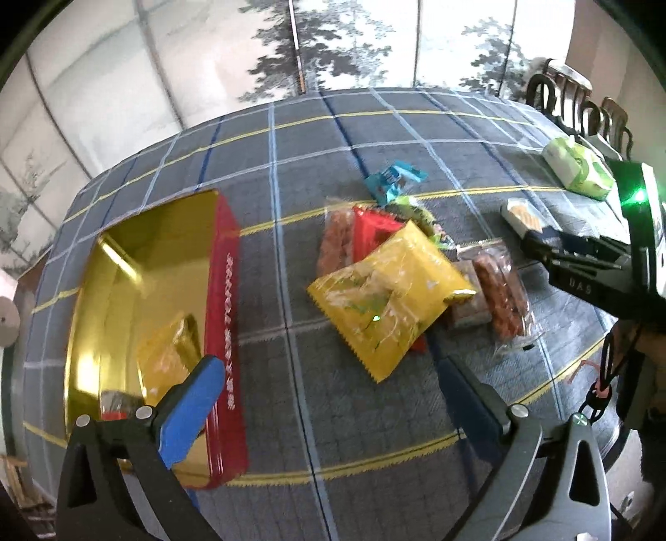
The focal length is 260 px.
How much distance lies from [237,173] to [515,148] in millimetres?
437

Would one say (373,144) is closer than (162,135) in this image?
Yes

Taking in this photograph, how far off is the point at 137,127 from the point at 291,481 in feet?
3.77

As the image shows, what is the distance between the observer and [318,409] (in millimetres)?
158

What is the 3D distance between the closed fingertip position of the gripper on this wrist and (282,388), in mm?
64

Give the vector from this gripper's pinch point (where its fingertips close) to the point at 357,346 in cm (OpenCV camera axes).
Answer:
(1.5, 0.4, 2.0)

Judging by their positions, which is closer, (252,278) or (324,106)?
(252,278)

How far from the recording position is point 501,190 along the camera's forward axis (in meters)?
0.25

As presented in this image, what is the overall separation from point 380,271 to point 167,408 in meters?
0.13

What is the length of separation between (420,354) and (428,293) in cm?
5.1

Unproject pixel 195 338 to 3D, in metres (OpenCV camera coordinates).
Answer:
(-0.114, 0.046, 0.188)

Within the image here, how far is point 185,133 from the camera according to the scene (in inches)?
15.46

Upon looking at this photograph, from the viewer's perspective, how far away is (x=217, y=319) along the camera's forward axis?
156 millimetres

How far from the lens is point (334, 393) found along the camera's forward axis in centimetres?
16.3

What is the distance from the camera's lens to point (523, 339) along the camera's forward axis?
0.15 meters

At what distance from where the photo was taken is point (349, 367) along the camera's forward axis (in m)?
0.17

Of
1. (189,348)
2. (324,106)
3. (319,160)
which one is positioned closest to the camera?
(189,348)

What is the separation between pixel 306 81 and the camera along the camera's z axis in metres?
0.71

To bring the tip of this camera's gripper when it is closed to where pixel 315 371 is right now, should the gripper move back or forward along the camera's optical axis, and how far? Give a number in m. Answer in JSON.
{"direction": "forward", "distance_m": 0.041}

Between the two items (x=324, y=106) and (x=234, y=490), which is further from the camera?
(x=324, y=106)

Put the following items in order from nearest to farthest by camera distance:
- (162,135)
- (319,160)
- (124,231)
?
(124,231)
(319,160)
(162,135)

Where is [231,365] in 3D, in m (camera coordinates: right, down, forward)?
(-0.070, 0.057, 0.162)

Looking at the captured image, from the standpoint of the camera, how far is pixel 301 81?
704 mm

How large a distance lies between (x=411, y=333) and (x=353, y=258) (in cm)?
7.1

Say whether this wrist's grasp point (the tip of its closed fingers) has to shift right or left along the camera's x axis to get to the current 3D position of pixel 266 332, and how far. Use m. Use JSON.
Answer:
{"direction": "left", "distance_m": 0.050}

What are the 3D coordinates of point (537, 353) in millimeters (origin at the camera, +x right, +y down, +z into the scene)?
(173, 60, 159)
